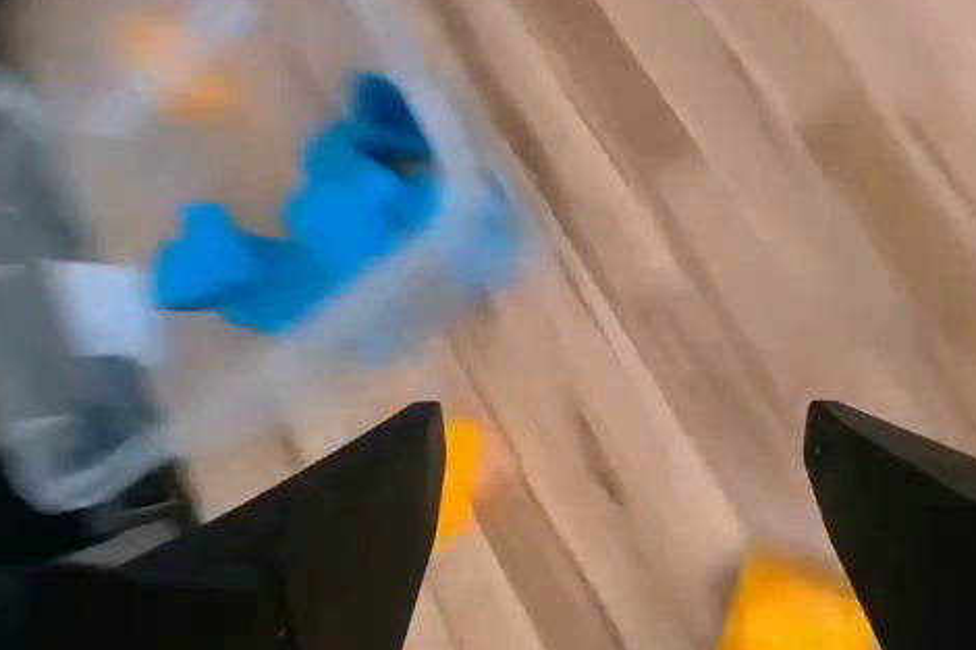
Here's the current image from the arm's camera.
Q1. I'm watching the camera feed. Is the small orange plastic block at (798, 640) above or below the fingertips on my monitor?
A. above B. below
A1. B. below

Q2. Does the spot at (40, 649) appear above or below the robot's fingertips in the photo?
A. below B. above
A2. A. below

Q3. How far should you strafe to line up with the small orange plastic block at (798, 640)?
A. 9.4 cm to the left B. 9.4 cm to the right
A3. B. 9.4 cm to the right

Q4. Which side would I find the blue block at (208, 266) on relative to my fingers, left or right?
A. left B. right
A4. A. left

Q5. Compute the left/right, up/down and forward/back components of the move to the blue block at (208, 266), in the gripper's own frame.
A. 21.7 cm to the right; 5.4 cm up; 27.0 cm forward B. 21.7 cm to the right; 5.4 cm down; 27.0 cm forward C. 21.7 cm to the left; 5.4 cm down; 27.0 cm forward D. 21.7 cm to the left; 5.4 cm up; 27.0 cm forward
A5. C. 21.7 cm to the left; 5.4 cm down; 27.0 cm forward

